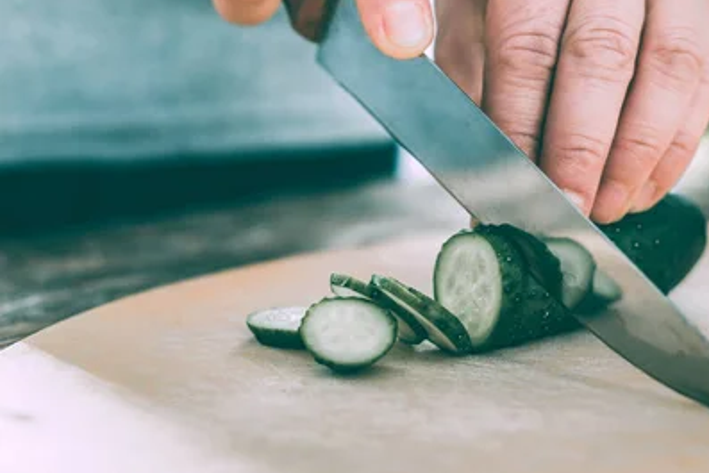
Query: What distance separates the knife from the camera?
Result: Depth: 51.0 cm.
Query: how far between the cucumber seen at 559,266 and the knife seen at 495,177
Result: Just about 3.3 cm.
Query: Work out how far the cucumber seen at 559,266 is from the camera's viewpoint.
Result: Approximately 50.5 cm.
